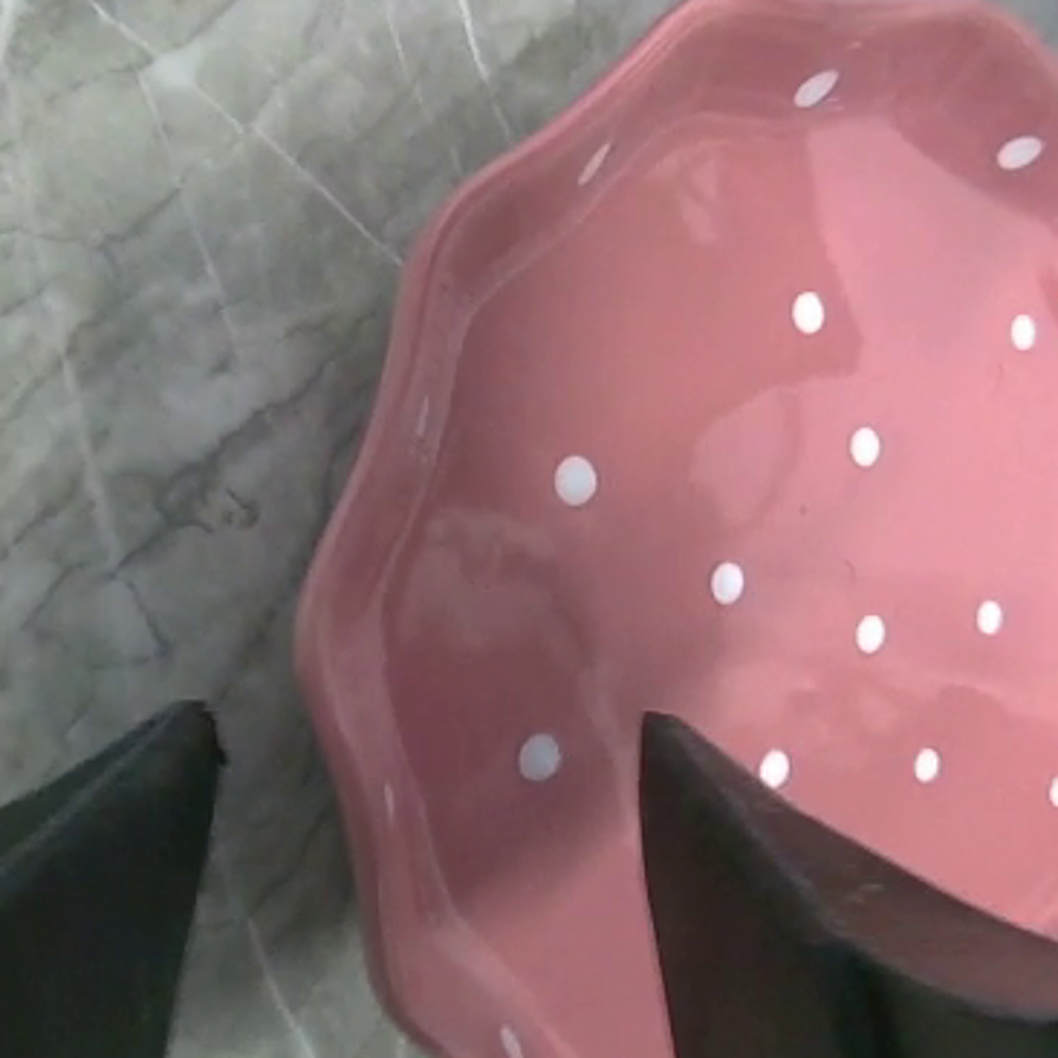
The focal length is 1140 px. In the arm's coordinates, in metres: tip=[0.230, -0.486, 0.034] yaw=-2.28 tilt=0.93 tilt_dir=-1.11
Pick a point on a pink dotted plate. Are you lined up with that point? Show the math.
Pink dotted plate: pixel (816, 420)
Going straight down, the gripper lands at: (411, 729)
Gap right in the picture ≈ 0.072 m
Gap up in the picture ≈ 0.046 m
Picture right, in the arm's axes = (cos(yaw), sin(yaw)) = (cos(-2.28), sin(-2.28)) = (-0.651, -0.759)
Picture up, in the arm's axes = (-sin(yaw), cos(yaw)) = (0.759, -0.651)
Move = gap right * picture right + gap up * picture up = 0.072 * (-0.651, -0.759) + 0.046 * (0.759, -0.651) = (-0.012, -0.085) m
New position = tip + move = (0.230, -0.486) + (-0.012, -0.085) = (0.218, -0.571) m
Distance to move = sqrt((-0.012)^2 + (-0.085)^2) = 0.086 m
Lined up (within 0.02 m)? 0.086 >= 0.02, so no
